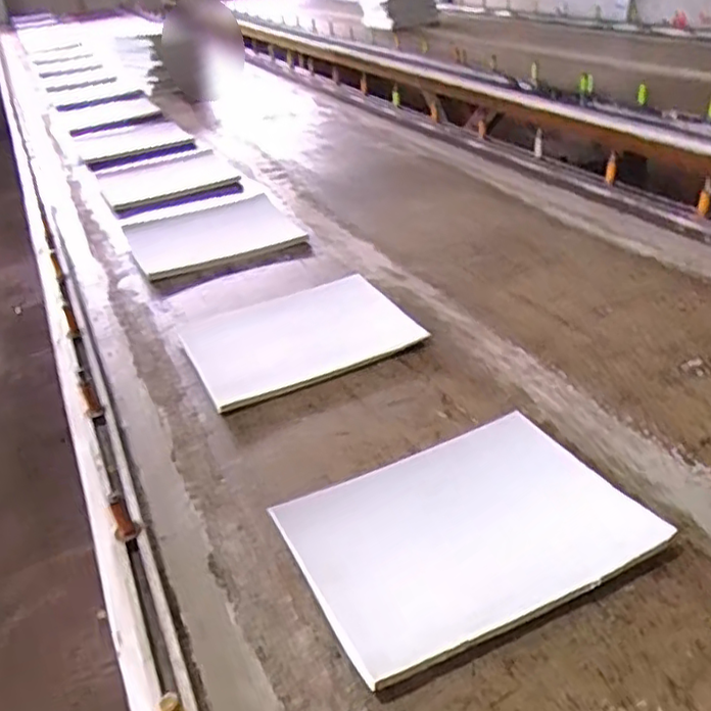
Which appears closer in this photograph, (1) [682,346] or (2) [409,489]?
(2) [409,489]

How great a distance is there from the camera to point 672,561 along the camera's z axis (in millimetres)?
543

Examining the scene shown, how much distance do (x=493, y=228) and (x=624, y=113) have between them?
698 millimetres

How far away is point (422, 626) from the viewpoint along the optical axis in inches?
19.01

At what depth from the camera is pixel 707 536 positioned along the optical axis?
0.56 meters

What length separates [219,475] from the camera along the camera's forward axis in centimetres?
66.8

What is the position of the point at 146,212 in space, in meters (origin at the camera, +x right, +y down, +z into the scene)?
(-0.395, -0.270, 1.266)

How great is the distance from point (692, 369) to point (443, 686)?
0.47 m

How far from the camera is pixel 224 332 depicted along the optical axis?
88.2 centimetres

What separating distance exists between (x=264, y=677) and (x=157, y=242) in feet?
3.11

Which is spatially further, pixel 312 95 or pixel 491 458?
pixel 312 95

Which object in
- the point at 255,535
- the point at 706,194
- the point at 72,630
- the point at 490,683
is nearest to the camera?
the point at 490,683

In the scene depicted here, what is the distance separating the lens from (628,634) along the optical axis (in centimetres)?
48.6

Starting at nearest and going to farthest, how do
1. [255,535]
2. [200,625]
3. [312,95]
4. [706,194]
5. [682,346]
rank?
[200,625] → [255,535] → [682,346] → [706,194] → [312,95]

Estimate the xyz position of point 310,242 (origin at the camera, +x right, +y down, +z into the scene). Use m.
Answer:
(-0.076, -0.188, 1.116)

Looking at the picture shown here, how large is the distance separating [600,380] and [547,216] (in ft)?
1.57

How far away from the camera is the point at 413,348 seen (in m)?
0.81

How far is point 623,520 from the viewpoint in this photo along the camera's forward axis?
1.793ft

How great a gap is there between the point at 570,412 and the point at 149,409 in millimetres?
473

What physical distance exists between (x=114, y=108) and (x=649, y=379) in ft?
7.47

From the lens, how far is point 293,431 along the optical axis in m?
0.71

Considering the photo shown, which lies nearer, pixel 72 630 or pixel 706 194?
pixel 706 194

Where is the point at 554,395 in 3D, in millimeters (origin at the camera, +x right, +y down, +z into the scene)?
(218, 44, 733)
